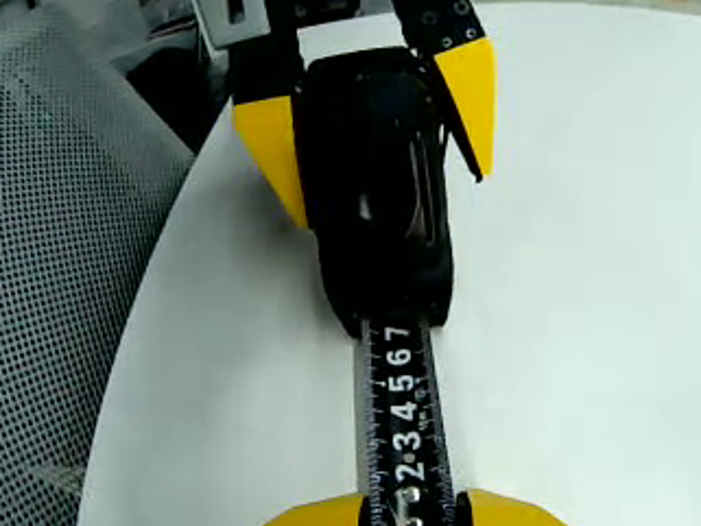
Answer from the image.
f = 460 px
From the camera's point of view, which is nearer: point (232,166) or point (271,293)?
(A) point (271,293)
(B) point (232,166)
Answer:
(A) point (271,293)
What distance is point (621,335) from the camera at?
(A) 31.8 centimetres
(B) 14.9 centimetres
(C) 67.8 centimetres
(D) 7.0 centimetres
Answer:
(B) 14.9 centimetres
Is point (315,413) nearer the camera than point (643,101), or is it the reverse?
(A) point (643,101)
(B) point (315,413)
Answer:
(B) point (315,413)
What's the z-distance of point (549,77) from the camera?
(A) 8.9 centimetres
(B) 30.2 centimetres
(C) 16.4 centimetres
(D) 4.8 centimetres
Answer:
(B) 30.2 centimetres
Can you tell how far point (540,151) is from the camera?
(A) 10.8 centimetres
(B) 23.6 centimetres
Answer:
(B) 23.6 centimetres
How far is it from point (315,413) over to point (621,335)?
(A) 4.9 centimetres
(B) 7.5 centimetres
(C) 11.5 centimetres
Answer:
(C) 11.5 centimetres
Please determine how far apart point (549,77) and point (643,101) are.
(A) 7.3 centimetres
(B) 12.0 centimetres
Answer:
(A) 7.3 centimetres
